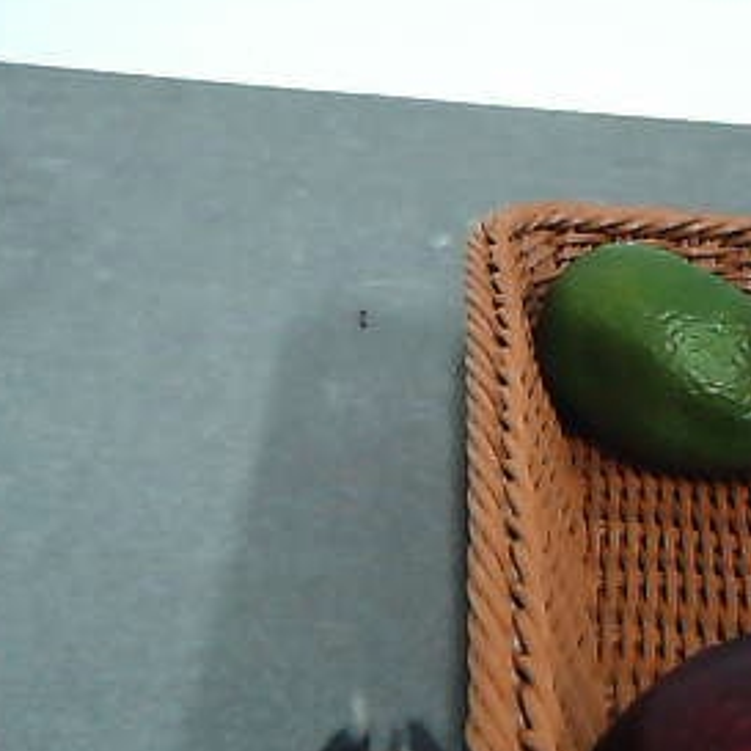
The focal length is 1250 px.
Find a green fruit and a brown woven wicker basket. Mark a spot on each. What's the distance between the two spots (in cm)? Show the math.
Green fruit: pixel (667, 367), depth ≈ 34.6 cm
Brown woven wicker basket: pixel (612, 568), depth ≈ 33.3 cm
Offset in the image plane ≈ 5.7 cm
Depth offset = 34.6 - 33.3 = 1.3 cm
Total distance = √(offset in the image plane² + depth offset²) = √(5.7² + 1.3²) = 5.8 cm
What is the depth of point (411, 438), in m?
0.40
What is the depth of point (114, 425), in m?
0.40
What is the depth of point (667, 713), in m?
0.22
